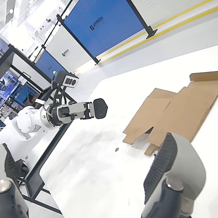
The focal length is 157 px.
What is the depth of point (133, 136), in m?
0.37
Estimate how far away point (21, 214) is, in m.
0.07
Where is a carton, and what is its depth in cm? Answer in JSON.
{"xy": [179, 110], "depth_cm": 33.1}
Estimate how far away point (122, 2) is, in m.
1.64
